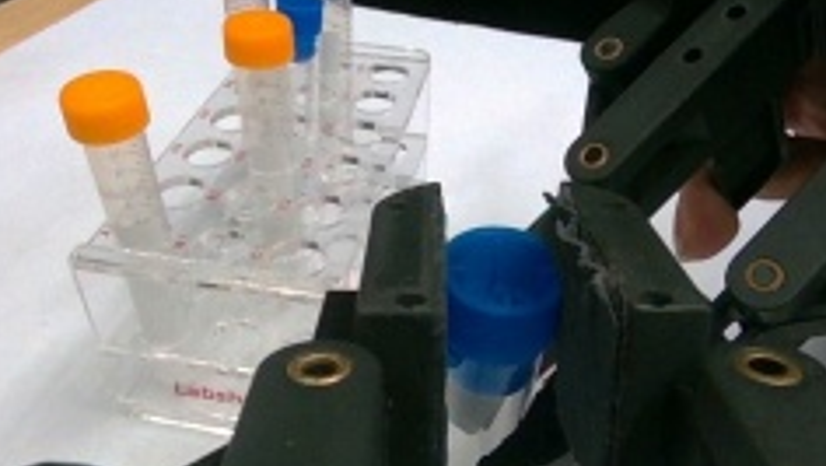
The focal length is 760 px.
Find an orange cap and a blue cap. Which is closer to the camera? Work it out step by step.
Orange cap: pixel (103, 106), depth ≈ 19.3 cm
Blue cap: pixel (502, 264), depth ≈ 9.6 cm
Depths: 9.6 < 19.3
Closer: blue cap
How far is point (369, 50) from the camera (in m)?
0.330
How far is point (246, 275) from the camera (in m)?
0.215
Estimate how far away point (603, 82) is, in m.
0.139
